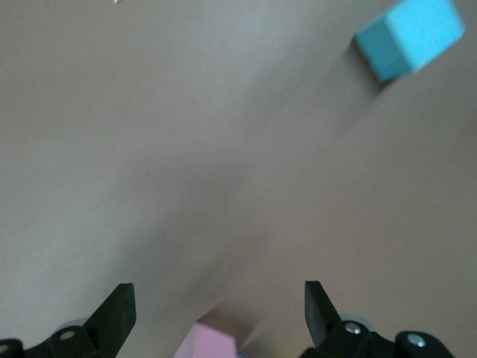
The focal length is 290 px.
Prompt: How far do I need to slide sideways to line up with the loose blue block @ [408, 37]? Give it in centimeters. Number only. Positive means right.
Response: 17.0

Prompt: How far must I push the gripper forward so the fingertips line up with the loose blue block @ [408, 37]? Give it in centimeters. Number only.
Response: 12.5

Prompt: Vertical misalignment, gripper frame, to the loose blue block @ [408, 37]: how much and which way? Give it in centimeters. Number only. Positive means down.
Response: -18.0

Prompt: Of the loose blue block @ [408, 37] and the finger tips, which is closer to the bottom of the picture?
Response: the finger tips

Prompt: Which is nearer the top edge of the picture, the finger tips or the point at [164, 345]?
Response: the finger tips

